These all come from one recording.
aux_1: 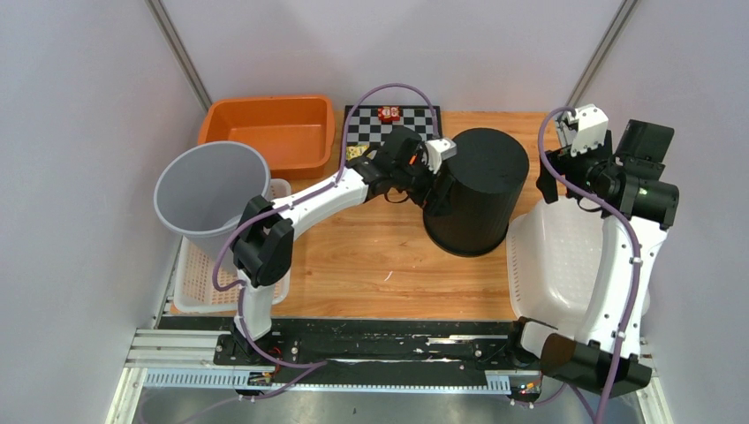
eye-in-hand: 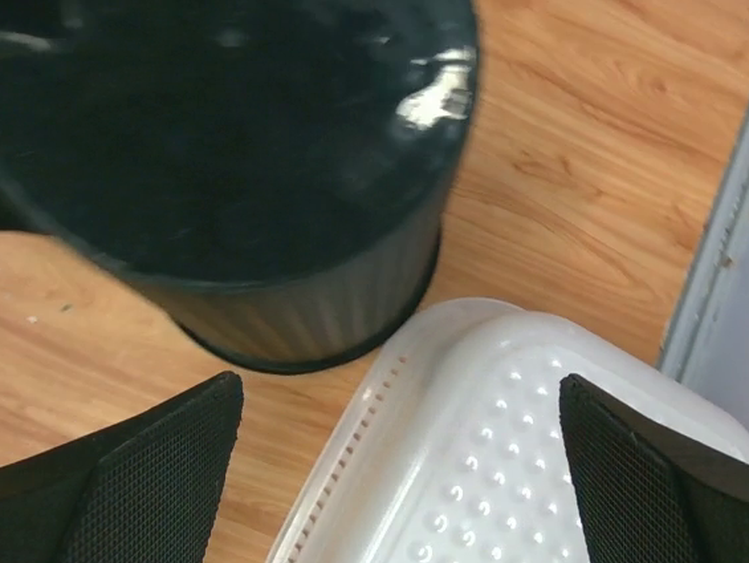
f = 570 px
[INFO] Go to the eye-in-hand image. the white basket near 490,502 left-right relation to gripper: right
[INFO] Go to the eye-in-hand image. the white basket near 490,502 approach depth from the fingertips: 4.4 centimetres
